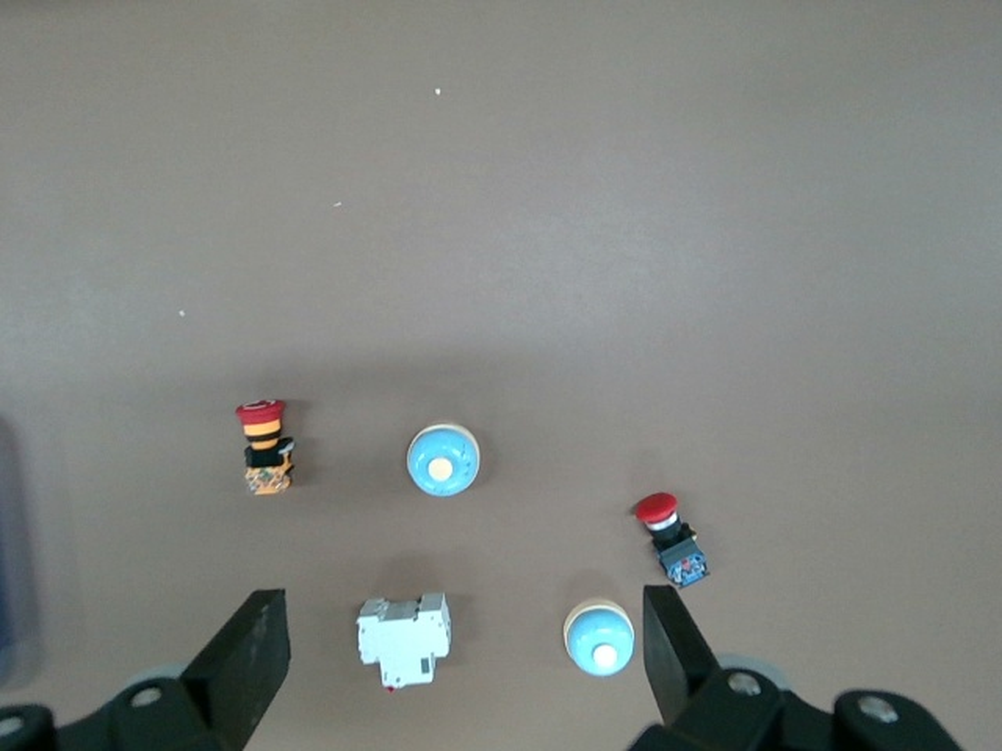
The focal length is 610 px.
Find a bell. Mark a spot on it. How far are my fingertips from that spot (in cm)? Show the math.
Where the fingertips would meet: at (464, 598), depth ≈ 16.4 cm
Bell: at (598, 639), depth ≈ 53.3 cm
Forward = object depth − fingertip depth = 53.3 − 16.4 = 36.9 cm
Right of the fingertips ≈ 9.4 cm
Down from the fingertips ≈ 17.1 cm
Total distance = √(forward² + right² + down²) = √(36.9² + 9.4² + 17.1²) = 41.7 cm
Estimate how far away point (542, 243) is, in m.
0.528
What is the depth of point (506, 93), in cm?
51.4
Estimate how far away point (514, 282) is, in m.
0.532
